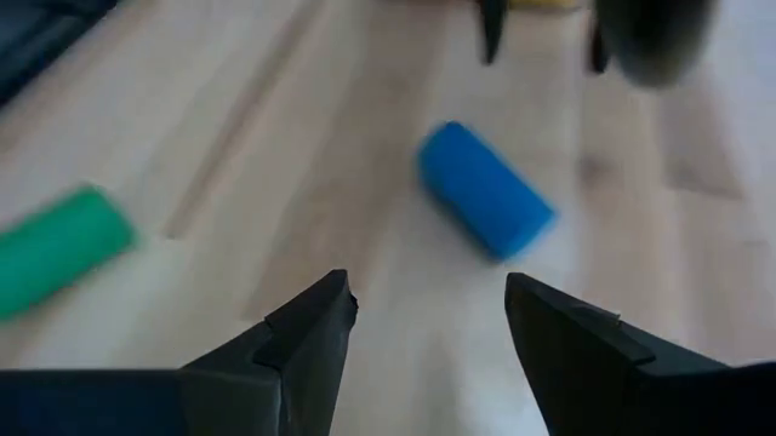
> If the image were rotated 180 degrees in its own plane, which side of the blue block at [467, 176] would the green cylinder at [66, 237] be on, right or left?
right
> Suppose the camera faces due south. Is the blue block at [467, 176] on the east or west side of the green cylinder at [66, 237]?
west
